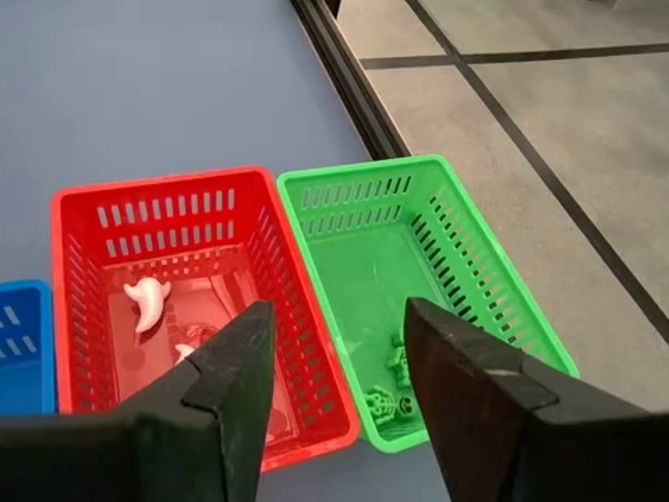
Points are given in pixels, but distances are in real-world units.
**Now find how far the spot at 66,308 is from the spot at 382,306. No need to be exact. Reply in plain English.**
The distance separating the spot at 382,306 and the spot at 66,308 is roughly 18 centimetres.

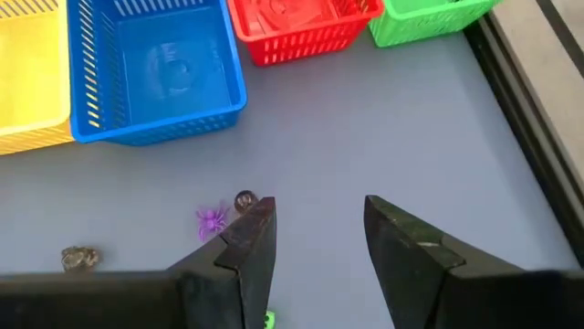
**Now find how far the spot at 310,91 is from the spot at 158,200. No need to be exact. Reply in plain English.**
The distance separating the spot at 158,200 and the spot at 310,91 is roughly 16 centimetres.

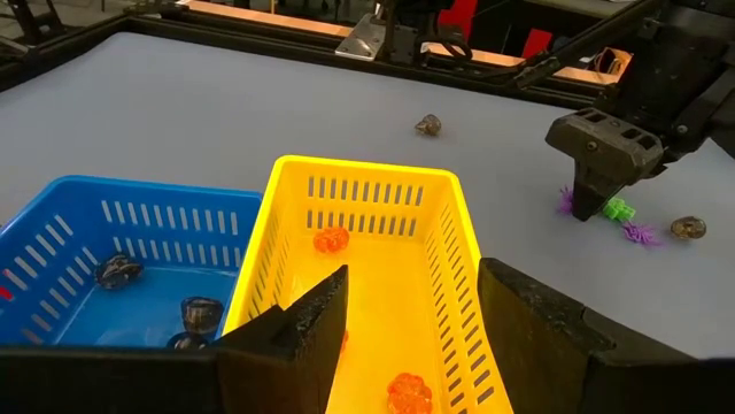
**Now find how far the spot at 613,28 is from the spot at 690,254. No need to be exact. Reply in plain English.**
The distance separating the spot at 690,254 and the spot at 613,28 is roughly 23 centimetres.

